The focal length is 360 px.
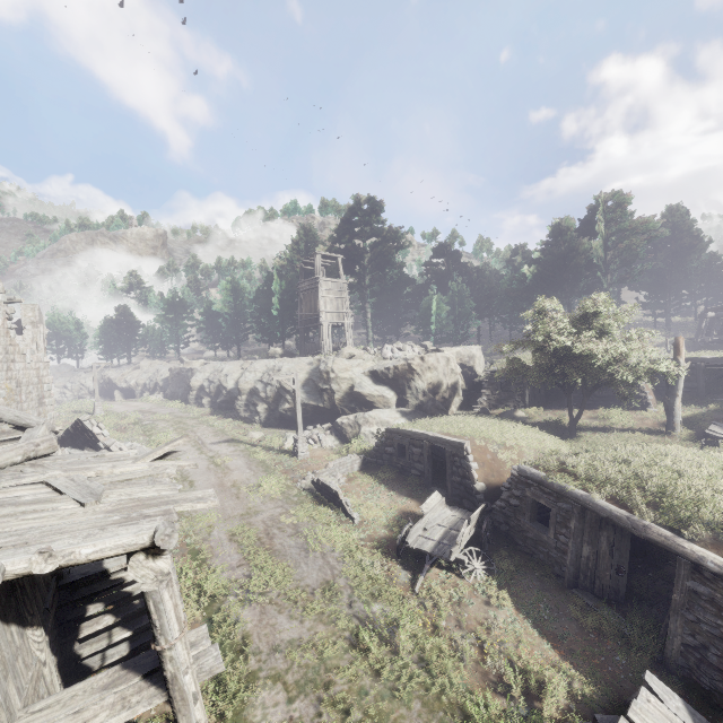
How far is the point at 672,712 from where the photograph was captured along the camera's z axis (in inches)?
255

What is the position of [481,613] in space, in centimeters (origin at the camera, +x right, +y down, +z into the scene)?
(320, 672, 962)

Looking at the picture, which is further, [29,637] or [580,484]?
[580,484]

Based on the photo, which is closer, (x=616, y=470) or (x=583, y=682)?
(x=583, y=682)

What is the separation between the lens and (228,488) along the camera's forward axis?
16.6 metres

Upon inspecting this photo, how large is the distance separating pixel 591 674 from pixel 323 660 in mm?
5902

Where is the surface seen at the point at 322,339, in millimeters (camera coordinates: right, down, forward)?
(-3339, -1887, 30969)

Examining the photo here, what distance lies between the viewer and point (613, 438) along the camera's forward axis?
18062 mm

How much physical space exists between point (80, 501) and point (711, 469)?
1474 cm

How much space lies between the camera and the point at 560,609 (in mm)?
9773

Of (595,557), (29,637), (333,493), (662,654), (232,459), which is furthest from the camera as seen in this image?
(232,459)

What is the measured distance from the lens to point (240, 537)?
1290cm

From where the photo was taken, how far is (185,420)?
94.3 ft

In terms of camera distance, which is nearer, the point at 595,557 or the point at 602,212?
the point at 595,557

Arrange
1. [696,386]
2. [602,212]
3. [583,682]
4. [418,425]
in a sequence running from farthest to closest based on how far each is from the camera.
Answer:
1. [602,212]
2. [696,386]
3. [418,425]
4. [583,682]

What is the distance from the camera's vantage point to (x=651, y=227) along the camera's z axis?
2952 cm

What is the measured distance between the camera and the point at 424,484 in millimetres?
16547

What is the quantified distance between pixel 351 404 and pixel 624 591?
16469 mm

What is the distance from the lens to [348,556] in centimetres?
1167

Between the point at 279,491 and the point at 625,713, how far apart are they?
1254 centimetres

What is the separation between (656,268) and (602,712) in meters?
55.1

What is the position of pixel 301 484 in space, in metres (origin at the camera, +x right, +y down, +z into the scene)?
(-2.84, 5.75, 16.97)

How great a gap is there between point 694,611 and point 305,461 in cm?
1591
